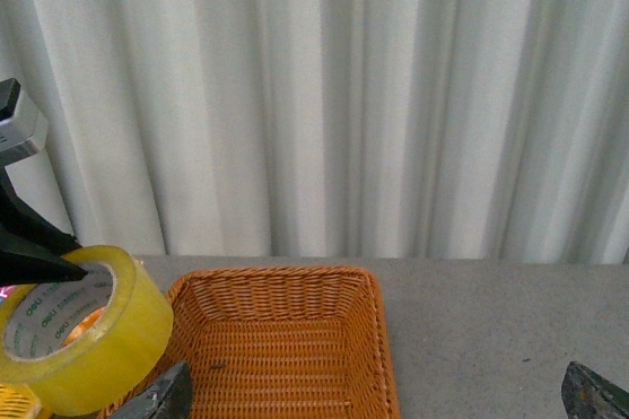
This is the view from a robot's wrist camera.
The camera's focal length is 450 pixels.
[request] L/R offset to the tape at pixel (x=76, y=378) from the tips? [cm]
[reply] left 16.1 cm
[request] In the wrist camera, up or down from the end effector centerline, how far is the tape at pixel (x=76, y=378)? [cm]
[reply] down 11.9 cm
